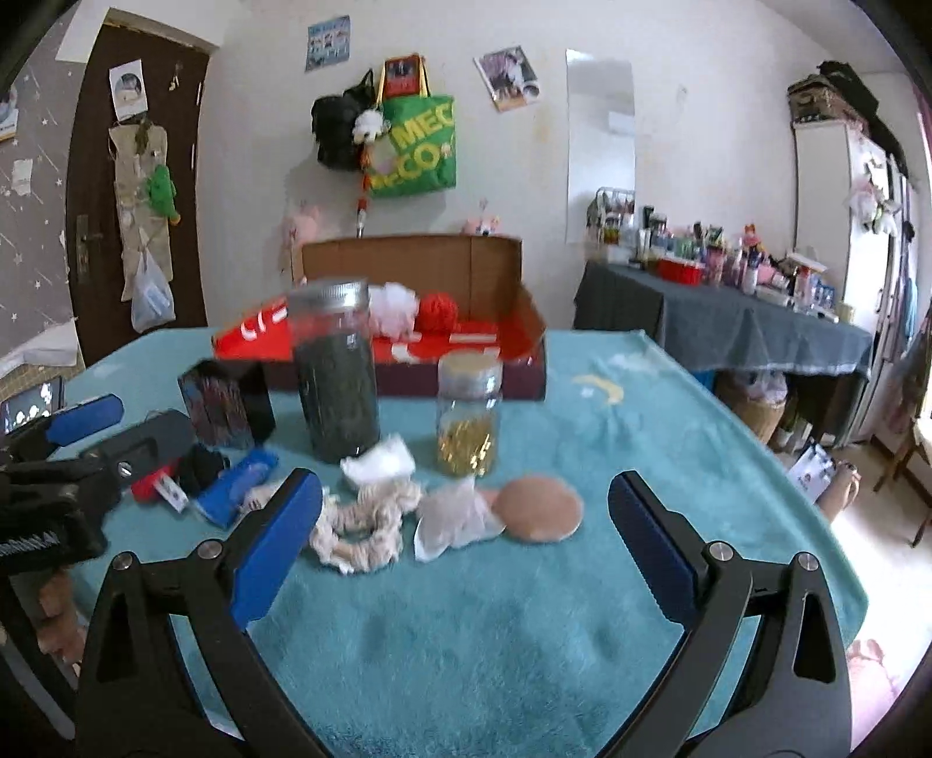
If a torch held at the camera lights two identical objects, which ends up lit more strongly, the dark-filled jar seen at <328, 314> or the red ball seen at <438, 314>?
the dark-filled jar
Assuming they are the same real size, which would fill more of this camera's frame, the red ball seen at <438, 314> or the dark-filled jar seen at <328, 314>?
the dark-filled jar
